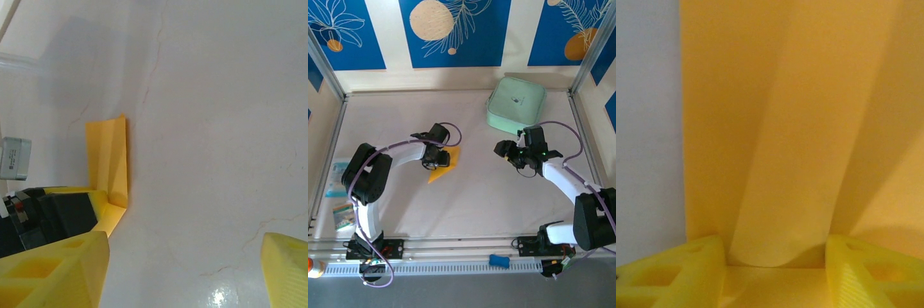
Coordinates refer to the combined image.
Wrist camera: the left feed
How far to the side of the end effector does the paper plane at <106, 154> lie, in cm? 9.7 centimetres left
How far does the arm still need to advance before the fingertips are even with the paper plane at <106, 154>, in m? about 0.210 metres
